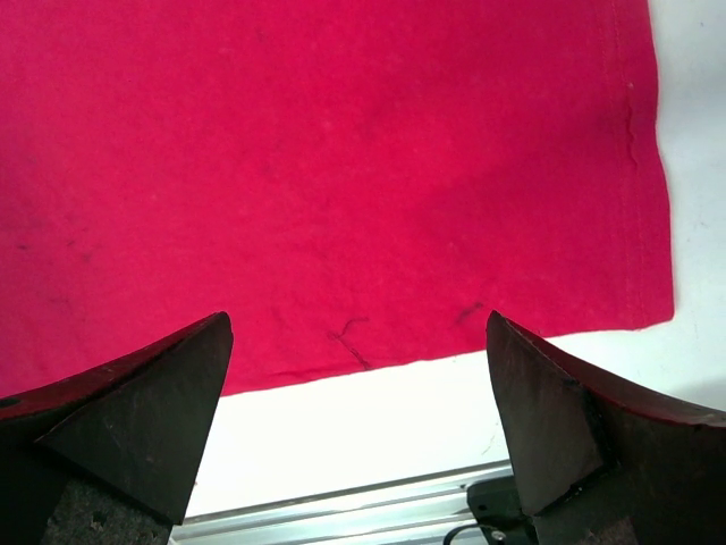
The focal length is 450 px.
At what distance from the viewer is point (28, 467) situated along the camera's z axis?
6.4 cm

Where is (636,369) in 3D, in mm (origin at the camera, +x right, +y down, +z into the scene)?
(164, 62, 273)

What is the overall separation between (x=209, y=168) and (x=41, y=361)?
9.71 inches

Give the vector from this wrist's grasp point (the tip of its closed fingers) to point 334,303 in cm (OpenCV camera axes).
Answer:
(-2.0, 0.4, 14.5)

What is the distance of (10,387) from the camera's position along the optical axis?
392mm

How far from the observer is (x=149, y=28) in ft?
0.81

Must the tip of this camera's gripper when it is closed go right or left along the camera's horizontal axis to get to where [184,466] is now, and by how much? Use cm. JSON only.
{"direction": "left", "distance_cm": 4.3}

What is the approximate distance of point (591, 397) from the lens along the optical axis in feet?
0.26

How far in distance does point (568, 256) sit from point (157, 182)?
0.26m

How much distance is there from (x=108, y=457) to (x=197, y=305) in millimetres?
246

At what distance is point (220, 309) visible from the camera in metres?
0.31

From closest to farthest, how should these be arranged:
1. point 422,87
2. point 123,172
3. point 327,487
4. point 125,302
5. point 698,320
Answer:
point 422,87 → point 698,320 → point 123,172 → point 125,302 → point 327,487

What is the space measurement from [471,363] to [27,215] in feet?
1.07

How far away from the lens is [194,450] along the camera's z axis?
121 millimetres

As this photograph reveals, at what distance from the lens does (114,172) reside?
286 mm

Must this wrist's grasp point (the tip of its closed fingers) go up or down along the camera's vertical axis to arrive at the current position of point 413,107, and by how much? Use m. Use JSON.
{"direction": "up", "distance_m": 0.105}

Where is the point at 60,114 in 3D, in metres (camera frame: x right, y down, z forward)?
(-0.196, -0.098, 0.277)

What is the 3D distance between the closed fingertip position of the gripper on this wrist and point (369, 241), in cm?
12.8

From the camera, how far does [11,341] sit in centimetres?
36.8

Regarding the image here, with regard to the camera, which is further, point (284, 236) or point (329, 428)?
point (329, 428)

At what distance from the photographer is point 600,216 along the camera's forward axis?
241 mm

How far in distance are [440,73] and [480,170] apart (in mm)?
55

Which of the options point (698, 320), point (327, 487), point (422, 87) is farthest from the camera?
point (327, 487)

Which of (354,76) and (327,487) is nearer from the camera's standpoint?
(354,76)

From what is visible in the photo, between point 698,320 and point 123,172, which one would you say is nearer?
point 698,320

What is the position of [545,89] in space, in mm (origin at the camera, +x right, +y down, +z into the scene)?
(87, -91, 222)

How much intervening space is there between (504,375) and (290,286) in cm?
19.2
